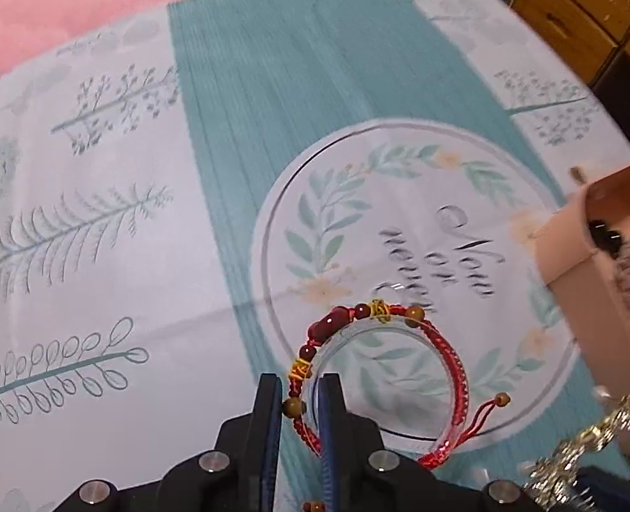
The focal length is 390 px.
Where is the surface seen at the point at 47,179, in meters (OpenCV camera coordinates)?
(-0.181, -0.055, 0.220)

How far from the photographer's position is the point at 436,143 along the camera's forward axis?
24.4 cm

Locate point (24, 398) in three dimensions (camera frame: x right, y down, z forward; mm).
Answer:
(-158, 75, 162)

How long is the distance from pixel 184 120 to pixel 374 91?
0.431ft

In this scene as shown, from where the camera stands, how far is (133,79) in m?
0.260

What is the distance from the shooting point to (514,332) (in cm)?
19.4

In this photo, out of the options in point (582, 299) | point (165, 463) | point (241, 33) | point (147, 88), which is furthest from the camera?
point (241, 33)

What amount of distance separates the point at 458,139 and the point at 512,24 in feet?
0.726

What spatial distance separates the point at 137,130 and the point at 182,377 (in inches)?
6.54

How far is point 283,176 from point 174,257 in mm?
77

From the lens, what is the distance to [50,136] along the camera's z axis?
0.236 meters

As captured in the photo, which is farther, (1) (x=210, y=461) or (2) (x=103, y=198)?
(2) (x=103, y=198)

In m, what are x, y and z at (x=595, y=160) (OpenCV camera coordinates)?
(0.228, -0.081, 0.255)

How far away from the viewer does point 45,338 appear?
6.97 inches

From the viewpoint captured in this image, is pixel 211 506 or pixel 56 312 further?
pixel 56 312

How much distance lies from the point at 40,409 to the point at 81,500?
0.489 ft

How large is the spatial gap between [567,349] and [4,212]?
0.369 m

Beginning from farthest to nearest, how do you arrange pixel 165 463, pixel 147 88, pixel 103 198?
pixel 147 88, pixel 103 198, pixel 165 463

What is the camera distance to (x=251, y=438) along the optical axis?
0.273 feet

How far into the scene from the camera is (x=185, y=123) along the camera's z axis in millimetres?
240

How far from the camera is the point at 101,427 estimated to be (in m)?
0.162

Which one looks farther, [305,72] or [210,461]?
[305,72]

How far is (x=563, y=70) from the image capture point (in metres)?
0.305
